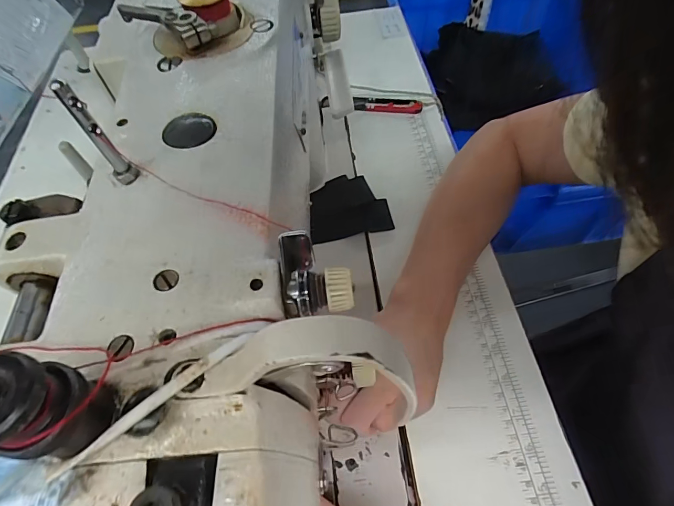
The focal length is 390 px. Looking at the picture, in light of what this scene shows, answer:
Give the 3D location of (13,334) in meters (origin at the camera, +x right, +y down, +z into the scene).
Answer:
(-0.109, 0.028, 0.133)

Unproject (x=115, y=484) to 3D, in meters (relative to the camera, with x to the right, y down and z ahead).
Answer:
(-0.051, 0.054, 0.091)

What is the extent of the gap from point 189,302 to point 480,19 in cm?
97.3

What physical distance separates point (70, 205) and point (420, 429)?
263 millimetres

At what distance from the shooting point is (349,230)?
0.39 m

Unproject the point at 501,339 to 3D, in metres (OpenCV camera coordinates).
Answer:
(0.137, 0.072, 0.327)

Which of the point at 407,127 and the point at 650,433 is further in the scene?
the point at 407,127

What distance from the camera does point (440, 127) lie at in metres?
0.47

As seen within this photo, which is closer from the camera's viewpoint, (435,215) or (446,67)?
(435,215)

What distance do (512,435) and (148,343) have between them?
10.86 inches

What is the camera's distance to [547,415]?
0.969 ft

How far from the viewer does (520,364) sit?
31.6cm

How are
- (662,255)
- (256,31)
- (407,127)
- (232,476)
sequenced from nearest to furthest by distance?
(232,476), (256,31), (662,255), (407,127)

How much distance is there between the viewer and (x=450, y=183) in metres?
0.36

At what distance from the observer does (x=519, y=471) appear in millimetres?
274

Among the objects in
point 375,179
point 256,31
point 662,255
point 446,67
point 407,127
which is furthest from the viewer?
point 446,67

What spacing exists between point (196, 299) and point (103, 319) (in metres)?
0.03

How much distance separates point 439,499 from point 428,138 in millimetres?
357

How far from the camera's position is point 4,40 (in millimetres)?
449

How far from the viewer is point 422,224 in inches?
13.59

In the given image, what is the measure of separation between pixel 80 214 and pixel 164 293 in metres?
0.06

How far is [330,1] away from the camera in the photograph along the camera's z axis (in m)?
0.35

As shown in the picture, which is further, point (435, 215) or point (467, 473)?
point (435, 215)
